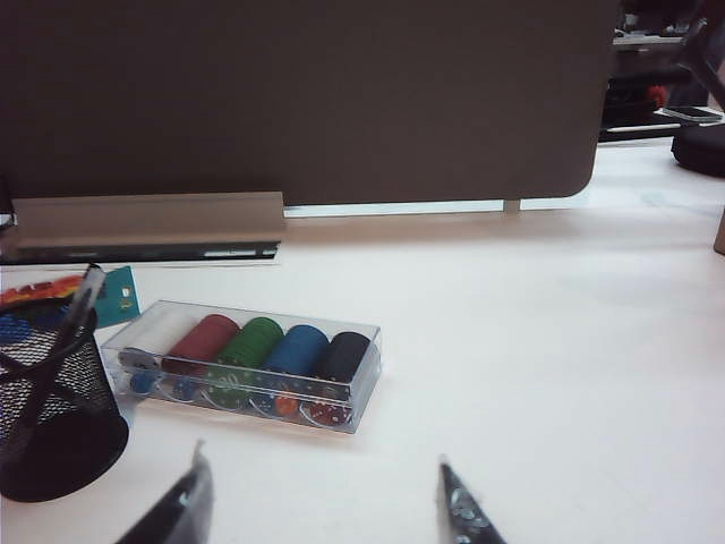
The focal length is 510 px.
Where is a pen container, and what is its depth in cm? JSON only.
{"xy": [64, 431], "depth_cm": 32.1}
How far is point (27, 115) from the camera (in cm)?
66.9
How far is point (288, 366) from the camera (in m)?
0.38
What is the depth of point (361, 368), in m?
0.37
